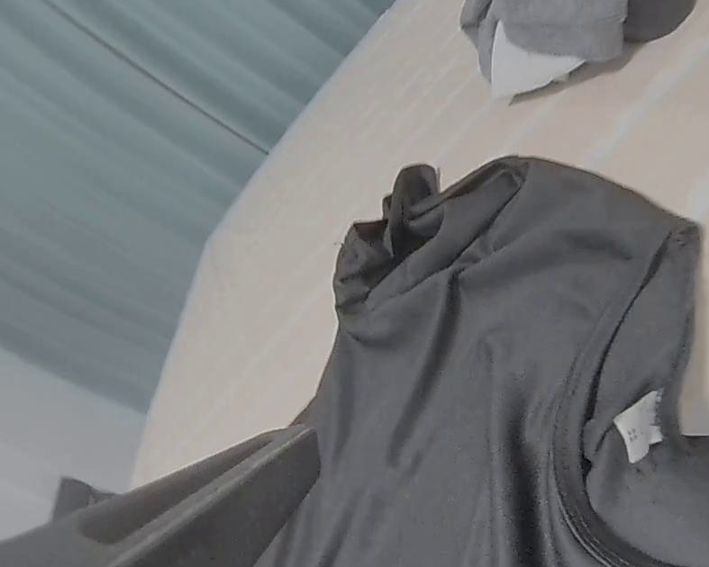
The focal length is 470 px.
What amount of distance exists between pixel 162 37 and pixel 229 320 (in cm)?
106.8

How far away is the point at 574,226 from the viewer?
206mm

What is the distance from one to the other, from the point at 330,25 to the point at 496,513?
1.454 metres

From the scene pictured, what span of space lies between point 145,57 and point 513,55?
57.62 inches

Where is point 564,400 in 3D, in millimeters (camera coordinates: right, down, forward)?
(83, 51, 179)

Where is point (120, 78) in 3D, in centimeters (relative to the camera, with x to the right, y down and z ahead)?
(-79.8, -61.4, 144.0)

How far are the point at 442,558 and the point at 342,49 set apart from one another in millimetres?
1452

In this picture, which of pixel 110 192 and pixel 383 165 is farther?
pixel 110 192

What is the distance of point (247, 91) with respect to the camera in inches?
57.98

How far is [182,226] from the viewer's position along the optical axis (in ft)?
5.901

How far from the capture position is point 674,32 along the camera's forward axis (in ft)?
0.672

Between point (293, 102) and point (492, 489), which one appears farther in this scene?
point (293, 102)

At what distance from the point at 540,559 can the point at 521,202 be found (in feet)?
0.593

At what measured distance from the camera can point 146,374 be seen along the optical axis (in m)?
2.360

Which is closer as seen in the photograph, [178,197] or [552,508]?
[552,508]

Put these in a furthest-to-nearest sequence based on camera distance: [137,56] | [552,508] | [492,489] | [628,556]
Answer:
[137,56]
[492,489]
[552,508]
[628,556]

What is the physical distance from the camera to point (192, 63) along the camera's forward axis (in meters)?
1.413

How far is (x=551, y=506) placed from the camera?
0.160m

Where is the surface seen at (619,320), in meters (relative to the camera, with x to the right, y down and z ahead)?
(0.107, 0.019, 0.173)

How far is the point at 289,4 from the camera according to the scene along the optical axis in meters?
1.296

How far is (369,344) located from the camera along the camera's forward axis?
326mm

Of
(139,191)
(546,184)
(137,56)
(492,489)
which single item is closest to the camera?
(492,489)

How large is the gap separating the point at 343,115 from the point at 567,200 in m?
0.635
